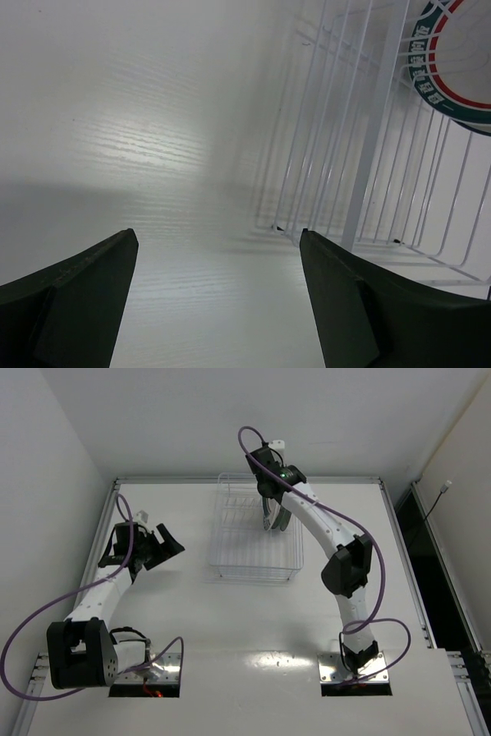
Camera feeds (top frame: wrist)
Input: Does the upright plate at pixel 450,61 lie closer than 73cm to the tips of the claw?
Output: Yes.
